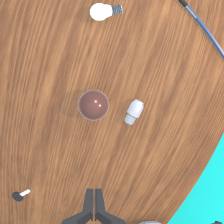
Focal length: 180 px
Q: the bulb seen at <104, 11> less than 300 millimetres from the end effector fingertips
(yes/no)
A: Yes.
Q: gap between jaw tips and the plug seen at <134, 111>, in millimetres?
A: 133 millimetres.
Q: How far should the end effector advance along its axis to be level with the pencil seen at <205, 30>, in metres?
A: 0.129 metres.
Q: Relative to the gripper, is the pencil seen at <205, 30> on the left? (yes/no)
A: No.
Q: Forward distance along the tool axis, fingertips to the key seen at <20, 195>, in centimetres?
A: 13.5 centimetres.
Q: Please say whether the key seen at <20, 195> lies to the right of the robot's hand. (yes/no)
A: No.
